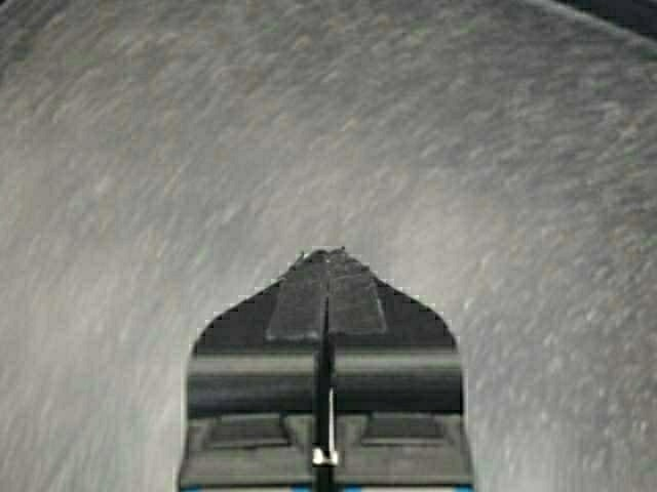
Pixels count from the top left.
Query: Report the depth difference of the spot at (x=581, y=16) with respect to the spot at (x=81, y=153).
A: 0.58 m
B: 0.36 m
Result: B: 0.36 m
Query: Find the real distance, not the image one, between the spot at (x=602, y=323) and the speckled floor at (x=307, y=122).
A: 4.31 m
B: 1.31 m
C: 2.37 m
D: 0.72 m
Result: D: 0.72 m
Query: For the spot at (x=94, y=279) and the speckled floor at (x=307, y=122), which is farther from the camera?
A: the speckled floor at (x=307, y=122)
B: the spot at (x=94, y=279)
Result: A: the speckled floor at (x=307, y=122)
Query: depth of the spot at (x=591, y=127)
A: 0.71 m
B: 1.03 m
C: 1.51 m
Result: C: 1.51 m
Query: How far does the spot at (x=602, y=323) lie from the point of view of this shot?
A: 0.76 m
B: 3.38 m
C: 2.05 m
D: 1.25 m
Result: D: 1.25 m
